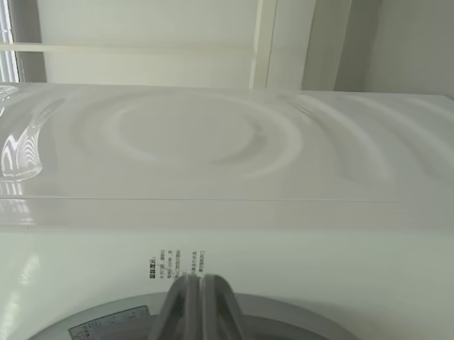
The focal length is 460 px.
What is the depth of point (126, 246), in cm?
35.9
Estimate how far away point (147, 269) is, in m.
0.37
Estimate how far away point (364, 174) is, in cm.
45.0
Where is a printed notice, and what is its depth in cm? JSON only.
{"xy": [174, 262], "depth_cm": 36.7}
